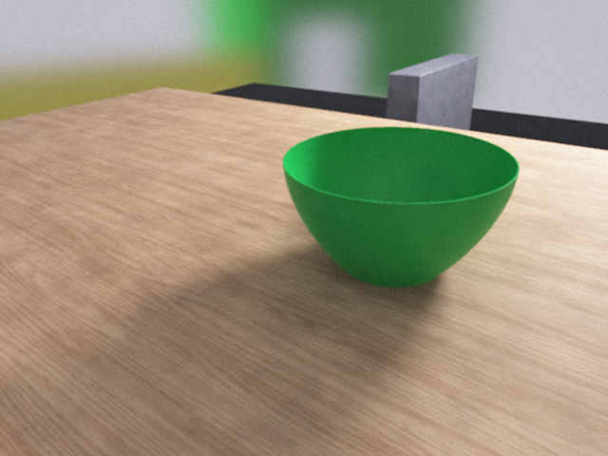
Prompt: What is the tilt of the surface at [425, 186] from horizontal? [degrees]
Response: 62

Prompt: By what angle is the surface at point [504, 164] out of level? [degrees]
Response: 83

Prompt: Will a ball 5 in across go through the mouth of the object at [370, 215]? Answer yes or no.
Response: Yes

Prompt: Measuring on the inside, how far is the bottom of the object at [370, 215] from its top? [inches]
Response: 4

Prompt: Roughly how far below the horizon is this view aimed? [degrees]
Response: 27

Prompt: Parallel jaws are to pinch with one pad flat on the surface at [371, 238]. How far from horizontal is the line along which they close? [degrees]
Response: 20

